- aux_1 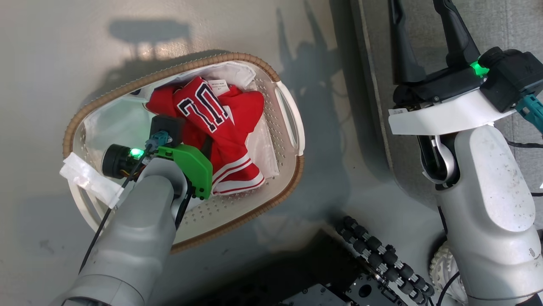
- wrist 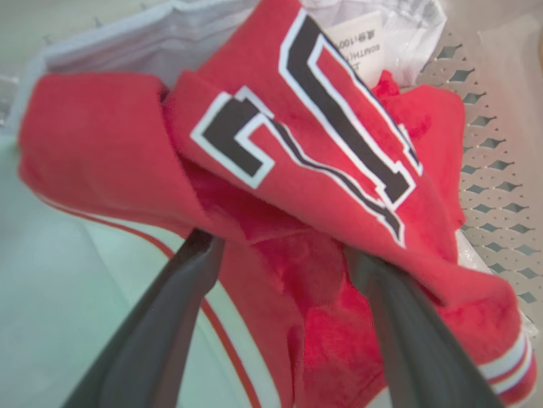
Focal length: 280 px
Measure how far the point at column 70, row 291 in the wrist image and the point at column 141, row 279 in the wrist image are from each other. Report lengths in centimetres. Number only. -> 2.8
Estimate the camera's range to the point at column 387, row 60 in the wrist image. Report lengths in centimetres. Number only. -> 12.5
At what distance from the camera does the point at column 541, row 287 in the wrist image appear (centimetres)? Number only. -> 13.8
